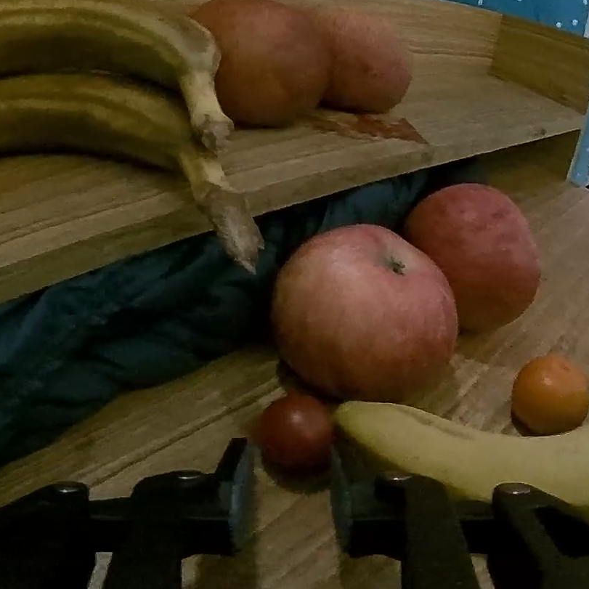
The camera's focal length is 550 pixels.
**How wide is the cherry tomato at [295, 426] where the fingers would close on it?
Options: 0.197 metres | 0.024 metres | 0.097 metres | 0.048 metres**
0.024 metres

**how far is it the orange at [550, 391] to the cherry tomato at [295, 426]
Options: 0.096 metres | 0.050 metres | 0.183 metres**
0.096 metres

**depth of the orange at [550, 391]
Options: 0.356 metres | 1.368 metres | 0.182 metres | 0.698 metres**
0.182 metres

